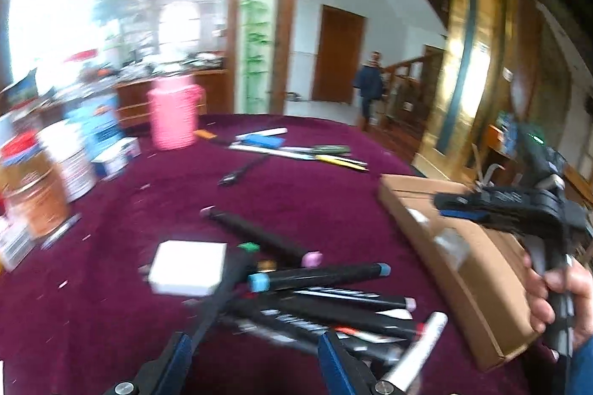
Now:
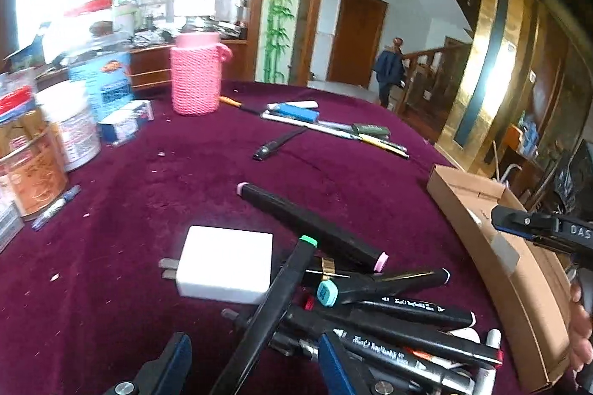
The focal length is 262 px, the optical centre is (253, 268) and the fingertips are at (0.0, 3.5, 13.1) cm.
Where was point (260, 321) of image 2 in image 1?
[208, 306]
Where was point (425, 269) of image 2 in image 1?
[364, 264]
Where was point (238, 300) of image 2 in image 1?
[195, 293]
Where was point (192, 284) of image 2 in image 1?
[161, 284]
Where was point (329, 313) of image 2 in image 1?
[263, 299]
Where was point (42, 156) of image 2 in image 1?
[49, 189]
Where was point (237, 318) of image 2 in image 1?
[195, 307]
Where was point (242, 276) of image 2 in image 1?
[199, 276]
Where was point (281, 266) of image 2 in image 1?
[227, 266]
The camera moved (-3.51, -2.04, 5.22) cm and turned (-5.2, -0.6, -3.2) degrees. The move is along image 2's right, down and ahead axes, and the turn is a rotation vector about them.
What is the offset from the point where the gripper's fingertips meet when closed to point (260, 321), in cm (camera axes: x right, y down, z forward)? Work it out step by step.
Same point in image 1: (208, 306)
Lens distortion: small
Without the rotation = (208, 306) rotated by (5.2, 0.6, 3.2) degrees = (210, 279)
Shift in x = 210 − 260 = -50 px
Pixels from centre = 210 − 253 = -43 px
Depth = (focal length × move right − pixels from centre × move ahead) / shift = (262 × (-3.51) − (-43) × 5.22) / (-50) = (-919.62 − (-224.46)) / (-50) = -695.16 / (-50) = 13.9 cm
Right of the camera = (x − centre x) × depth / focal length = (260 − 253) × 13.9 / 262 = 0.4 cm
Down from the camera = (y − centre y) × depth / focal length = (321 − 268) × 13.9 / 262 = 2.8 cm
Offset = (right, down, depth) − fingertips = (0.4, 2.8, 13.9) − (0.0, 3.5, 13.1) = (0.4, -0.7, 0.8) cm
Between the fingers? maybe
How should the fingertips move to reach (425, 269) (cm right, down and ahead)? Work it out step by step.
Same point in image 1: (364, 264)
Lens distortion: too large to triangulate
Depth by eye ≈ 18.0 cm
Right of the camera ≈ 14.1 cm
Down from the camera ≈ 0.1 cm
Offset = (right, down, depth) − fingertips = (14.1, 0.1, 18.0) − (0.0, 3.5, 13.1) = (14.1, -3.4, 4.9) cm
Between the fingers? no
